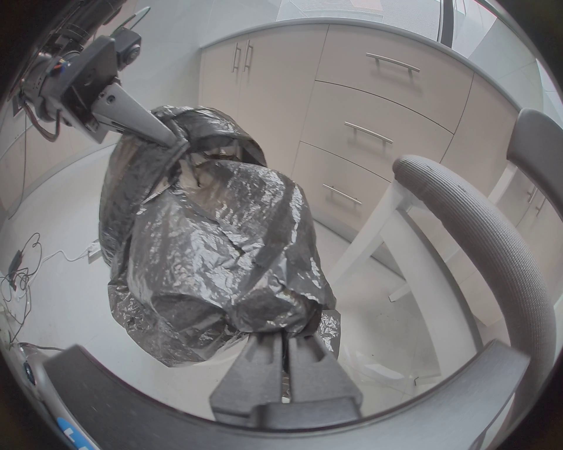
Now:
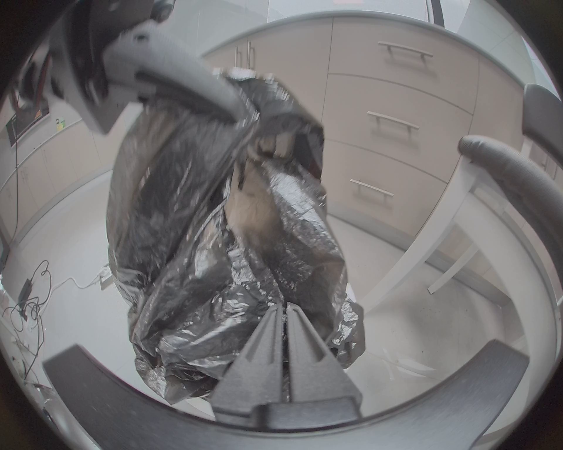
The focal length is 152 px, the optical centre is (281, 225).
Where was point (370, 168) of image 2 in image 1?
[342, 176]
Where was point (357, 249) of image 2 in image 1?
[323, 250]
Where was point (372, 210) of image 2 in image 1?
[342, 215]
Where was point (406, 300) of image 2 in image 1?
[363, 303]
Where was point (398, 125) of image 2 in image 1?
[374, 137]
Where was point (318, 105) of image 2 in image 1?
[302, 110]
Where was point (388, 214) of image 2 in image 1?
[357, 220]
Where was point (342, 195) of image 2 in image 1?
[315, 198]
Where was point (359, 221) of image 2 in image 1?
[331, 224]
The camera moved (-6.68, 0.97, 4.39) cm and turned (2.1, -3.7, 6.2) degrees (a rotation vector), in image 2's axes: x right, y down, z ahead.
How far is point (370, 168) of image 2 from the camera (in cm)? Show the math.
In image 1: (342, 176)
Lens distortion: too large to triangulate
Depth by eye ~ 44.3 cm
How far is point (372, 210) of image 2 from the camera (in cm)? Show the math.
In image 1: (342, 215)
Lens distortion: too large to triangulate
Depth by eye ~ 51.0 cm
